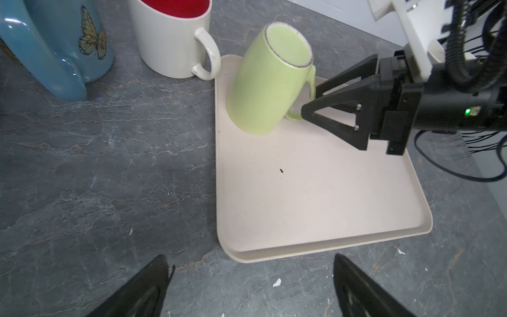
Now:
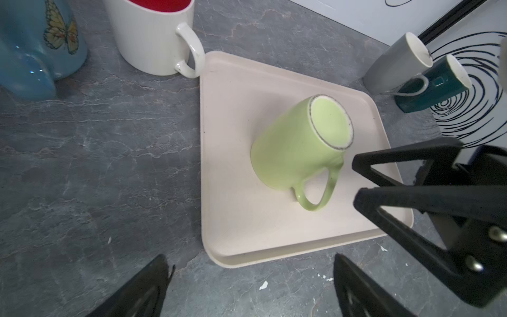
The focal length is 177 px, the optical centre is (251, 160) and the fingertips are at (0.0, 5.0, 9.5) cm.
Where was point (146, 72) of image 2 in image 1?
[165, 75]
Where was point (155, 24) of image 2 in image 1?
[174, 30]
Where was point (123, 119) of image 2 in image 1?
[144, 119]
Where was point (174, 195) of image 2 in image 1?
[190, 191]
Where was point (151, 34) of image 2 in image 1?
[170, 39]
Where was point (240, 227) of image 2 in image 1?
[253, 223]
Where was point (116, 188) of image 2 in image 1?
[137, 183]
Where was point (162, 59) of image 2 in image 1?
[180, 62]
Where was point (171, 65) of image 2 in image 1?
[188, 68]
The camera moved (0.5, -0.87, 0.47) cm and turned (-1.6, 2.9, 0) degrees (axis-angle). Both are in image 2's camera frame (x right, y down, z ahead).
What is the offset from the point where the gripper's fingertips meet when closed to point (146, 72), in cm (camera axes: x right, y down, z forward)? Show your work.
In image 1: (165, 75)
Lens distortion: small
Without the rotation = (165, 75) rotated by (1.6, -2.9, 0) degrees = (152, 66)
Shift in x = 152 − 146 = 6 px, too small to triangulate
Depth by eye ≈ 21.5 cm
Right of the camera ≈ -12.8 cm
Down from the camera ≈ -10.0 cm
Offset = (right, down, depth) − fingertips = (-12.8, -10.0, 21.5) − (0.0, 5.0, 9.5) = (-12.8, -15.0, 12.0) cm
If I closed now, would that point be between the fingertips? no
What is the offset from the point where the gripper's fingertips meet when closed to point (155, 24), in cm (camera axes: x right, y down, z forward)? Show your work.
In image 1: (174, 30)
Lens distortion: small
Without the rotation = (174, 30) rotated by (1.6, -2.9, 0) degrees = (161, 19)
Shift in x = 161 − 155 = 6 px, too small to triangulate
Depth by eye ≈ 16.7 cm
Right of the camera ≈ -9.1 cm
Down from the camera ≈ -12.0 cm
Offset = (right, down, depth) − fingertips = (-9.1, -12.0, 16.7) − (0.0, 5.0, 9.5) = (-9.1, -17.0, 7.2) cm
If I closed now, would that point be between the fingertips? no
